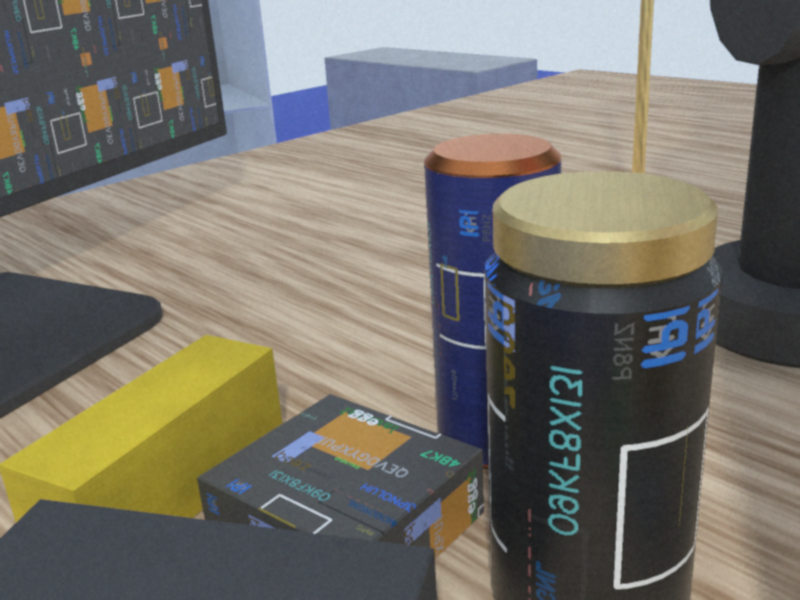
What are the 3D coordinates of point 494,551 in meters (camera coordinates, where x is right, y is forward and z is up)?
(0.031, 0.278, -0.082)

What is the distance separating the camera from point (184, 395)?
34.0cm

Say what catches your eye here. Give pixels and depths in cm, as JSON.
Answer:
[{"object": "jar", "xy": [599, 384], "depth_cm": 22.3}, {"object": "block", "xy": [154, 434], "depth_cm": 31.7}]

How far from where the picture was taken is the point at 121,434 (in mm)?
316

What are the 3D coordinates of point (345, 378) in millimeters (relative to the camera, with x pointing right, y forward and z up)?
(-28, 445, -41)

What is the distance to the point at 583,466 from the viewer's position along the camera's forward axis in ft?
0.769

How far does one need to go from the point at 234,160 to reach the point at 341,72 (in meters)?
2.634

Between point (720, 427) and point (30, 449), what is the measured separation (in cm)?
28.8

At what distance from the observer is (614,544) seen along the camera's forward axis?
9.57 inches

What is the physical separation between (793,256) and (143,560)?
33.8 centimetres

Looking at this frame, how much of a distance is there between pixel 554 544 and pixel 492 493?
28 mm

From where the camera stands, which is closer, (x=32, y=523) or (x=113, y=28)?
(x=32, y=523)

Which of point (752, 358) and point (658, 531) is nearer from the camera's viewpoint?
point (658, 531)

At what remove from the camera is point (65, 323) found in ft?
1.666

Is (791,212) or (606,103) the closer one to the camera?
(791,212)

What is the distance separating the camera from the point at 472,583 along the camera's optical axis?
0.301 m

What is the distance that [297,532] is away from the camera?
0.836 feet

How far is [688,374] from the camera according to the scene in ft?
0.747
